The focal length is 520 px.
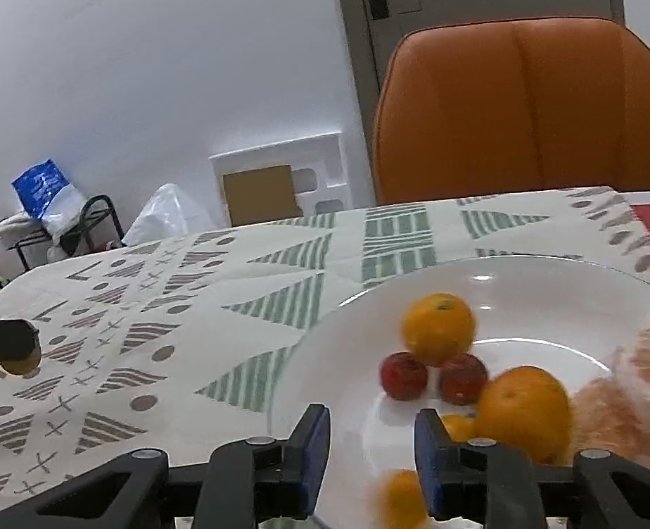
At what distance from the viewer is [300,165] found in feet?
5.656

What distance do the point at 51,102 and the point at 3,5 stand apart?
488 mm

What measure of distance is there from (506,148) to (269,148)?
112.9 centimetres

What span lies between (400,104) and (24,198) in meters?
1.603

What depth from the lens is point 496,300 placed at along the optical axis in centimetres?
28.3

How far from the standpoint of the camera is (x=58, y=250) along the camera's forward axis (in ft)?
6.047

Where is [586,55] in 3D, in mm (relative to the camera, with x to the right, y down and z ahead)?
(366, -307, 644)

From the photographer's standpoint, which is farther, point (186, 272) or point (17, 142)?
point (17, 142)

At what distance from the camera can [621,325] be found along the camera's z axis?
23.6 cm

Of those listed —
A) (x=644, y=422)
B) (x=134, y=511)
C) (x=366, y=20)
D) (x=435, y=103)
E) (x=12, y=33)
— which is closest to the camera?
(x=134, y=511)

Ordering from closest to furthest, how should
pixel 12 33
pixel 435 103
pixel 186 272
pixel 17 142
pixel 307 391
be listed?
pixel 307 391 < pixel 186 272 < pixel 435 103 < pixel 12 33 < pixel 17 142

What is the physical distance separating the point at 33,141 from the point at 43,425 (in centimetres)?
195.7

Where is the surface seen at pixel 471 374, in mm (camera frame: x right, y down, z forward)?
(69, 52, 239)

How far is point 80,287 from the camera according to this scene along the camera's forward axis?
500mm

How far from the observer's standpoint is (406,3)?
1.450m

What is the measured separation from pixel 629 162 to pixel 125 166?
169.7 centimetres

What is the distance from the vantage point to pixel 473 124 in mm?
676

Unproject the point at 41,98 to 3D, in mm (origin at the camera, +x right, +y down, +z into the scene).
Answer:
(-1114, -656, 1771)

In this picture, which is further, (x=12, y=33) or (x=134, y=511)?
(x=12, y=33)

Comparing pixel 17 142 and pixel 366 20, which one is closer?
pixel 366 20

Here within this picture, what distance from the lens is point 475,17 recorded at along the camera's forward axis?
1.432 meters

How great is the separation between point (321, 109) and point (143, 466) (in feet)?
5.437

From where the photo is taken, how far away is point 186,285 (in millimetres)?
442
